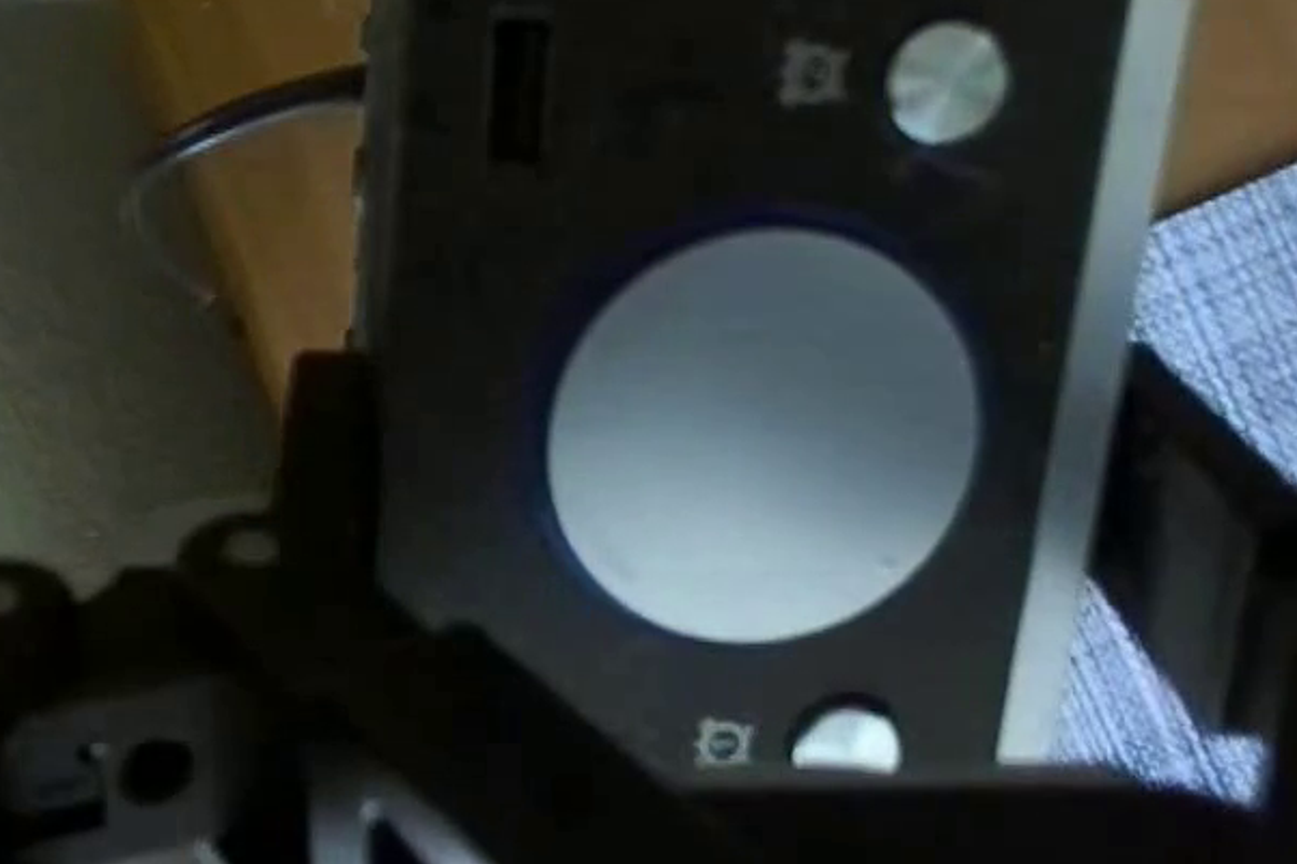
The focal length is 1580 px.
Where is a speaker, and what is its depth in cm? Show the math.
Position in the image: (776, 82)
Edge pixels: (358, 285), (1125, 350)
Size in pixels = sqrt((1125 - 358)^2 + (350 - 285)^2) = 770 px
Actual size: about 7.0 cm
Distance from the camera = focal length * actual size / size in pixels = 1580 * 7.0 / 770 = 14.4 cm
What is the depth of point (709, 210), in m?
0.141
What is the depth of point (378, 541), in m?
0.150
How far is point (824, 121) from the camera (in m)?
0.138
